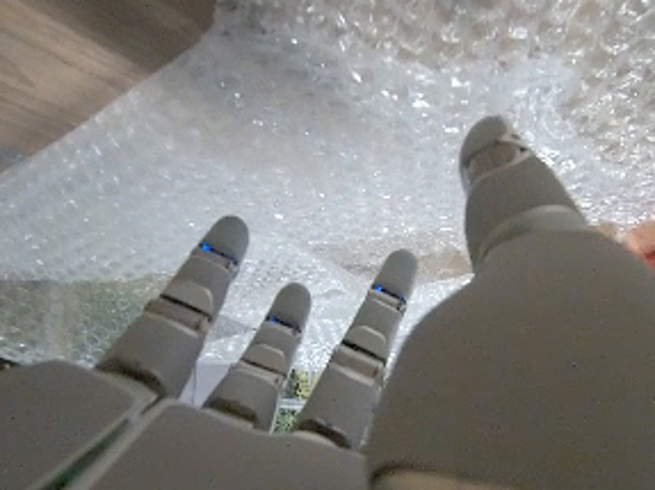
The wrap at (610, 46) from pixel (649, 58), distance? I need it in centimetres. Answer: Approximately 1.5cm.
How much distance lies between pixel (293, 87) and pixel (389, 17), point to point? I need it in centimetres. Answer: Looks like 4.1cm.
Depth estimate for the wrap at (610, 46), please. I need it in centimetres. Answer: The depth is 15.3cm.
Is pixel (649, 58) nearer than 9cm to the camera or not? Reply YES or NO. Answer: NO
